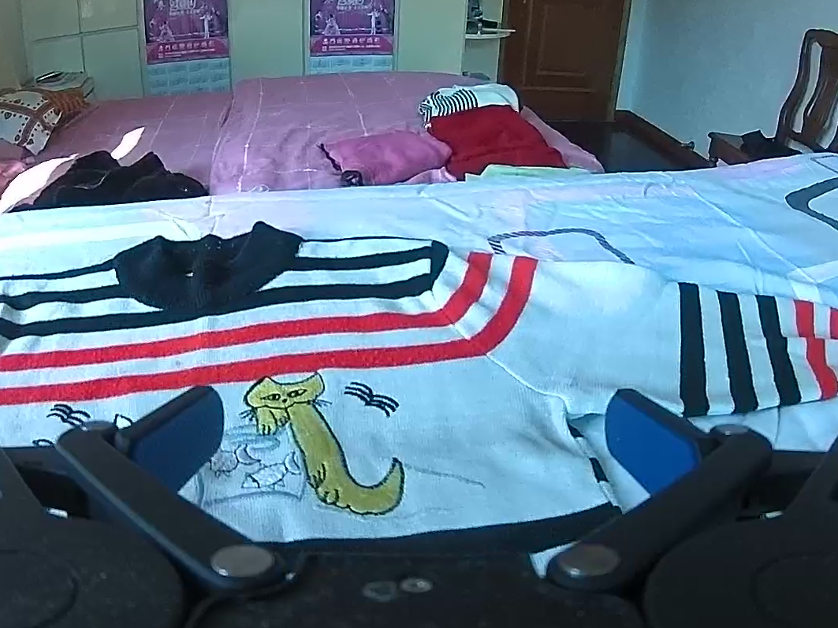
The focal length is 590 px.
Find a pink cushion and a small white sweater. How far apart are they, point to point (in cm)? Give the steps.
Pink cushion: at (378, 157), depth ≈ 121.6 cm
Small white sweater: at (244, 350), depth ≈ 35.3 cm
Offset in the image plane ≈ 26.6 cm
Depth offset = 121.6 − 35.3 = 86.3 cm
Total distance = √(offset in the image plane² + depth offset²) = √(26.6² + 86.3²) = 90.3 cm
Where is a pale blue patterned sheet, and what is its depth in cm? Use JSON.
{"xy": [709, 209], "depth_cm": 57.2}
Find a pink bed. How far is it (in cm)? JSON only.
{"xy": [306, 122], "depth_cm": 148.7}
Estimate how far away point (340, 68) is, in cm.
250.8
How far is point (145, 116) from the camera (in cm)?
172.3
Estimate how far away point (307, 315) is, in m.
0.388
